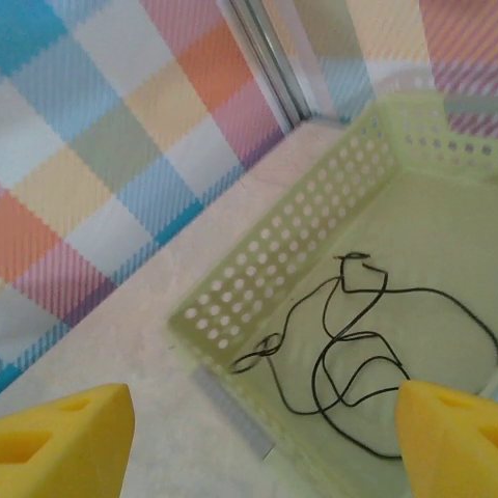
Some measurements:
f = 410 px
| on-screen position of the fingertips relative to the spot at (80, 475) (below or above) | above |
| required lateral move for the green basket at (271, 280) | right |
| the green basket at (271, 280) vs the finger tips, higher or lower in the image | higher |
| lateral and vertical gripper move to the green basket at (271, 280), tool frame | right by 0.010 m, then down by 0.111 m |
